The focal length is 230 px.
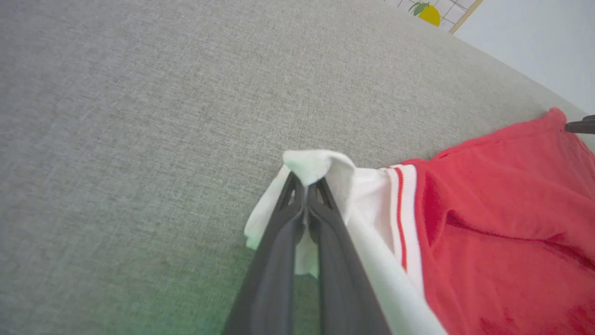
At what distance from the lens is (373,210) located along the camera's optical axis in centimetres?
11.7

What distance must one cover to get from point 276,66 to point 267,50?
0.015m

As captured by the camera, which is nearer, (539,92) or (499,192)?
(499,192)

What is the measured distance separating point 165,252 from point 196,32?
0.446ft

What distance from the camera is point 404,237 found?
0.368 feet

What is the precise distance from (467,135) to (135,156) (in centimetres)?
22.3

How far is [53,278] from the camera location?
3.03 inches

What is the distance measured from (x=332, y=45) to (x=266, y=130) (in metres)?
0.104

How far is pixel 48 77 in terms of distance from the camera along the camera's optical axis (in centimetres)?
10.8

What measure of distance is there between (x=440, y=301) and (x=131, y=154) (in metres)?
0.161

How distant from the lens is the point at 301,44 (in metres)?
0.171

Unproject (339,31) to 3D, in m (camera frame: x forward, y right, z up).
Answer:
(0.196, 0.037, 0.111)

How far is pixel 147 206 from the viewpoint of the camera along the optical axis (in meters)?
0.095

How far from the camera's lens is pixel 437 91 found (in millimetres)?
194

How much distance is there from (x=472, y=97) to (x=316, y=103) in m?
0.167

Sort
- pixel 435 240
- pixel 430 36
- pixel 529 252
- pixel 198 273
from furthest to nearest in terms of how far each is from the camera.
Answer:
pixel 430 36 > pixel 529 252 > pixel 435 240 > pixel 198 273

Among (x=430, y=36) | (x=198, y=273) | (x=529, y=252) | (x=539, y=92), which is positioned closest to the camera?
(x=198, y=273)

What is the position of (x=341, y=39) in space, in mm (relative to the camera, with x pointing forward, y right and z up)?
(191, 39, 101)

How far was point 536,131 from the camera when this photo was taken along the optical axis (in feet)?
0.648

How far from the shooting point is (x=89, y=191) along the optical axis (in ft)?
0.300

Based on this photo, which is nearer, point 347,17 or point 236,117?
point 236,117

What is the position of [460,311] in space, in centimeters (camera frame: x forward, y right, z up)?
(10.0, 7.6, -7.2)

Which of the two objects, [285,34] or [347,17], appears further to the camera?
[347,17]
